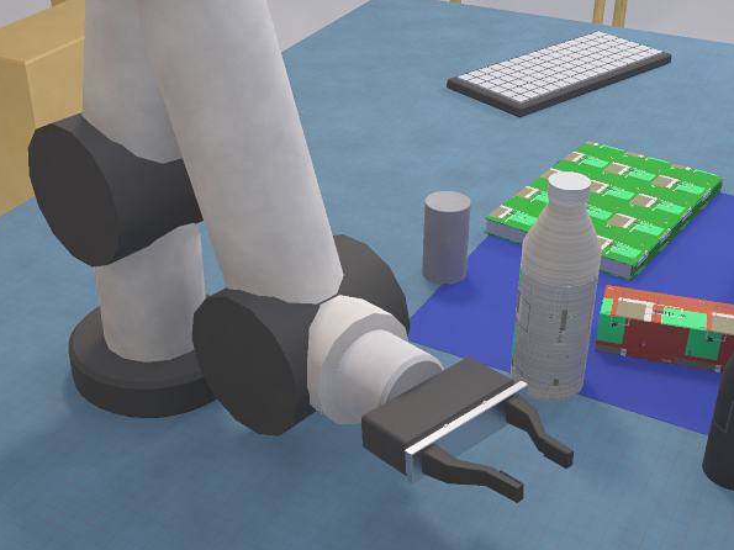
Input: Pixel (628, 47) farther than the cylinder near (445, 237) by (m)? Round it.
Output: By about 0.53 meters.
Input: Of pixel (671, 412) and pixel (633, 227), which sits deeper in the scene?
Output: The more distant is pixel (633, 227).
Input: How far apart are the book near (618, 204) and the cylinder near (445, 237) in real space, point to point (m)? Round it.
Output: Straight line: 0.23 meters.
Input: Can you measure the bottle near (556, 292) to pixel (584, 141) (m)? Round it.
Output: About 0.52 meters.
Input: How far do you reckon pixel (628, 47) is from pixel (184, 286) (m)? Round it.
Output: Around 0.91 meters.
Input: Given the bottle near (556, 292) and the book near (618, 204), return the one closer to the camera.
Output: The bottle, by the look of it.
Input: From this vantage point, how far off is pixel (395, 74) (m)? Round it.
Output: Approximately 1.45 meters.
